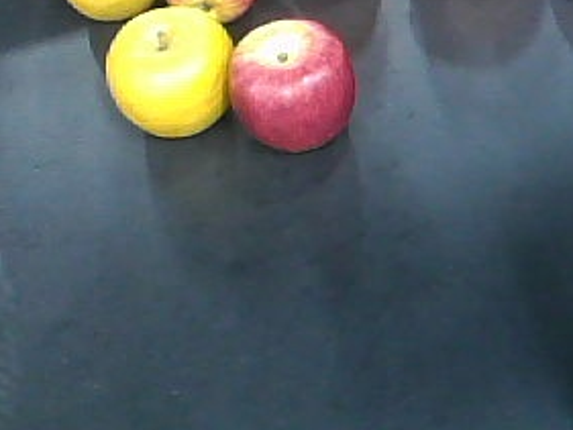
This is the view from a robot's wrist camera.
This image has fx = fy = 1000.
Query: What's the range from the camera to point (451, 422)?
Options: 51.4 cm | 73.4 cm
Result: 51.4 cm
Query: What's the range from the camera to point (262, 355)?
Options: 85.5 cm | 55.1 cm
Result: 55.1 cm
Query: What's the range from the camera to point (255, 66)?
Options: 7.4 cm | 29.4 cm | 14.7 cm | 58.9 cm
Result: 58.9 cm
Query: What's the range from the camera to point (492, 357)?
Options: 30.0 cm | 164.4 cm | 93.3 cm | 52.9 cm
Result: 52.9 cm
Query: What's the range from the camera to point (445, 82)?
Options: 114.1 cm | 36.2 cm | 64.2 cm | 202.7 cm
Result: 64.2 cm
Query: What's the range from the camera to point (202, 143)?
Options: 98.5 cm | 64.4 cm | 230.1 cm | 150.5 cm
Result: 64.4 cm
